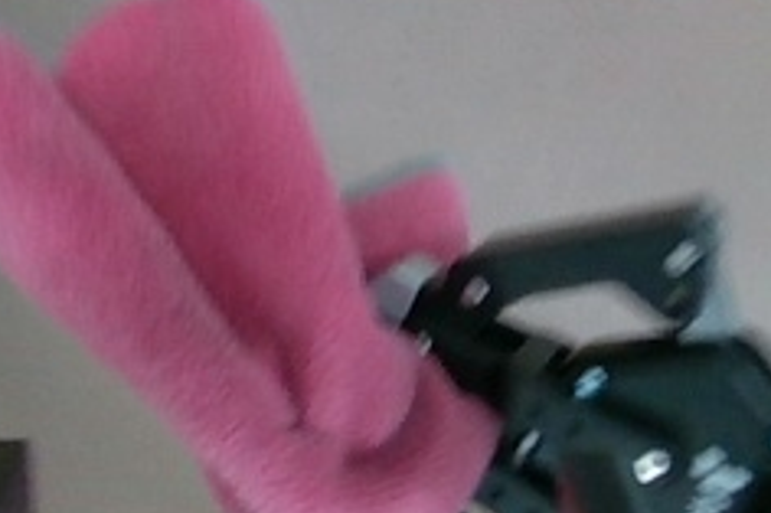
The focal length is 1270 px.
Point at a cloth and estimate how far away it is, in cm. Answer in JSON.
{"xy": [197, 256], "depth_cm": 22.4}
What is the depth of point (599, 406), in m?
0.260
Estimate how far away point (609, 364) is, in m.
0.265
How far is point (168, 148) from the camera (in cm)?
22.1
